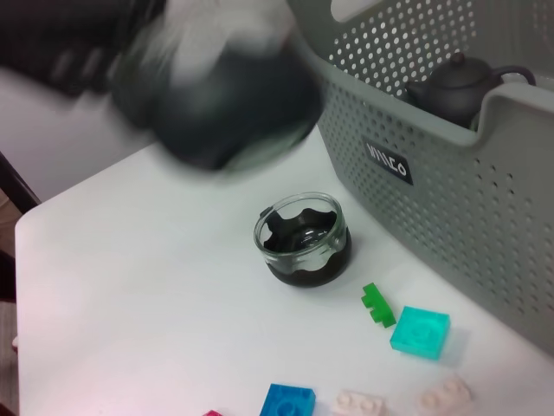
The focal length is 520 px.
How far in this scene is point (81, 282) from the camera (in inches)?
21.74

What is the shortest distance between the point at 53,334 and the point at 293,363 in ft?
0.84

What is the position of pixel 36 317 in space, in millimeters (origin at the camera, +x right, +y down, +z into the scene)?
(-248, 108, 534)

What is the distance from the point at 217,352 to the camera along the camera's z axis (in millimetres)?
419

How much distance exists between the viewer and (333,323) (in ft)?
1.31

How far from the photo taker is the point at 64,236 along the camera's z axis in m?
0.63

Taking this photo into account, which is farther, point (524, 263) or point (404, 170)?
point (404, 170)

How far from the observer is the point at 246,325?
1.410ft

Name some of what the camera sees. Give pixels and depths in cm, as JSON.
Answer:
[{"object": "dark teapot", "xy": [454, 87], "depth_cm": 48.7}]

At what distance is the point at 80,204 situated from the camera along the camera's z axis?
0.67 meters

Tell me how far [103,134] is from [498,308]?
26.34 inches

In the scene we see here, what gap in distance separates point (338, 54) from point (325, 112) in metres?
0.09

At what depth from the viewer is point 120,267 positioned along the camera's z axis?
54.7 cm

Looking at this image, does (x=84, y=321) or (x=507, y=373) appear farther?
(x=84, y=321)

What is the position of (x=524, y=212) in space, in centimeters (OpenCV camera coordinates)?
(11.6, 0.1, 25.4)

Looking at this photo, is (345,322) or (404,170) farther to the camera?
(345,322)

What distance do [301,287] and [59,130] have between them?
1.802 feet

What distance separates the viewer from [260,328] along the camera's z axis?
0.42 metres
